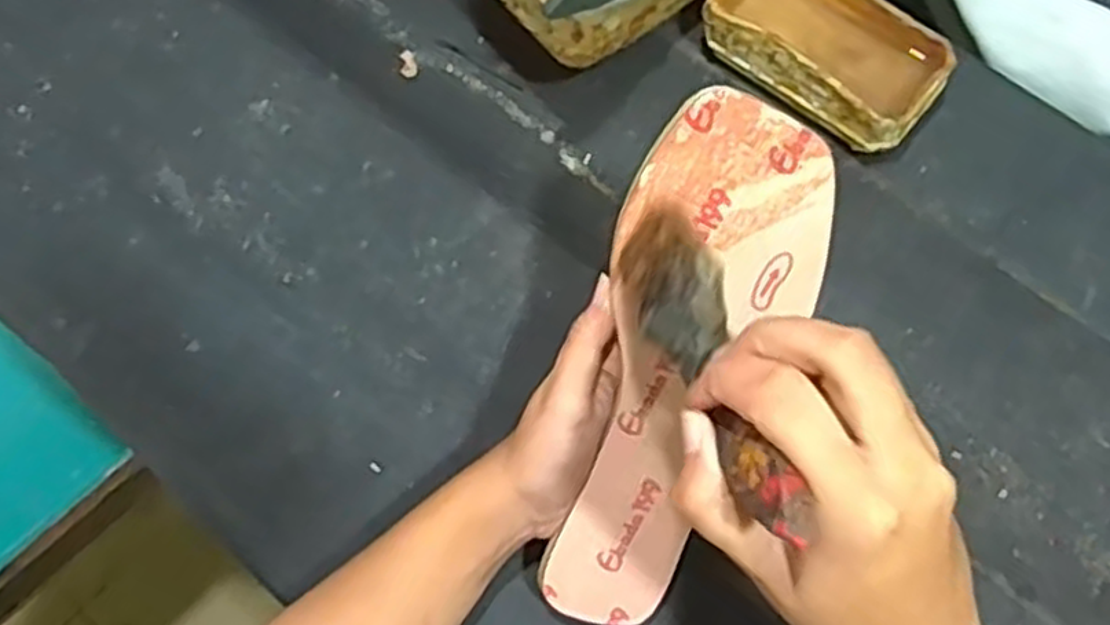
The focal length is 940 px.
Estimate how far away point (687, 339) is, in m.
0.287
